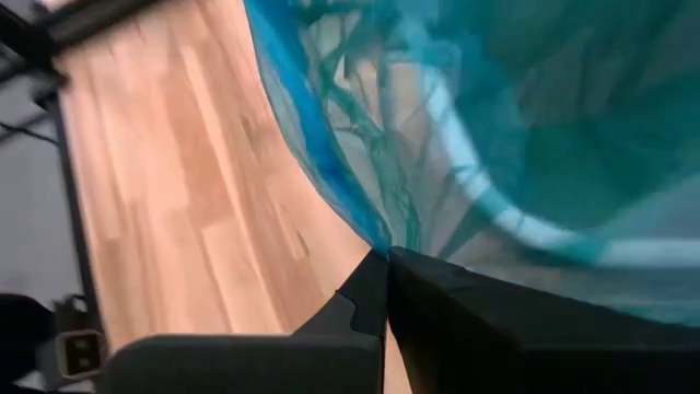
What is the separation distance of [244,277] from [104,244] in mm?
187

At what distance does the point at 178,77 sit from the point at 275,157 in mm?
189

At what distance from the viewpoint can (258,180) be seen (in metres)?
0.40

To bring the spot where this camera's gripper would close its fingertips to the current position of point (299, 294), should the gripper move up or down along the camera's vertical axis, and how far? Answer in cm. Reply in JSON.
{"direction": "down", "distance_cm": 8.0}

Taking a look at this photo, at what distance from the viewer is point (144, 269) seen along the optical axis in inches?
15.69

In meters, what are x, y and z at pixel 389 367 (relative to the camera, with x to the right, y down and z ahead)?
(0.036, 0.158, 0.330)

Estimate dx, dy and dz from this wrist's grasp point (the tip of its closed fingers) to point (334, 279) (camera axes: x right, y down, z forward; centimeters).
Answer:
(-2.8, 6.3, 24.9)

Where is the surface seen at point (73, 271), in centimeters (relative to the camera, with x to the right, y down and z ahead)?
(-32.9, 8.7, 41.4)

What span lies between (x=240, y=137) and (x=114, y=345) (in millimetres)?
268

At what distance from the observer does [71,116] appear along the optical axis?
18.89 inches

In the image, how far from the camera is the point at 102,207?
431 millimetres

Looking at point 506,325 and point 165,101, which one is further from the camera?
point 165,101

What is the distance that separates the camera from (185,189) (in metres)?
0.42

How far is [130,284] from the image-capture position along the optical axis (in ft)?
1.30

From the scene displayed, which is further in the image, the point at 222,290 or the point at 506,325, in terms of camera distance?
the point at 222,290

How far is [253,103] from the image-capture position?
0.43 meters

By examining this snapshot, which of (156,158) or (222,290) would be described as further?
(156,158)

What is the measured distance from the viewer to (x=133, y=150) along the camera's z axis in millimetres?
445

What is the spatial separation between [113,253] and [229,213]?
0.15 metres

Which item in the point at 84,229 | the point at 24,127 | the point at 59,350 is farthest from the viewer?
the point at 24,127

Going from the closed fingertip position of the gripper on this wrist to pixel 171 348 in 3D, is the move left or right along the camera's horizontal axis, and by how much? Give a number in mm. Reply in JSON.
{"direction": "left", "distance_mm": 29}

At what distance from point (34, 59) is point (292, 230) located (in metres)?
0.47

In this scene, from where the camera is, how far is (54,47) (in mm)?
506

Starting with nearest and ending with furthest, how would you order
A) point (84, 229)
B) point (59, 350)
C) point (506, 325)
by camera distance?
1. point (506, 325)
2. point (59, 350)
3. point (84, 229)

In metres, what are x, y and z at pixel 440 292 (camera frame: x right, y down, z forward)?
(0.017, 0.018, 0.067)

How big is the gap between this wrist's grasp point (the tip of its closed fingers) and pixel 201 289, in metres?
0.33

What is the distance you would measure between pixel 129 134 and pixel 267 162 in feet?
0.66
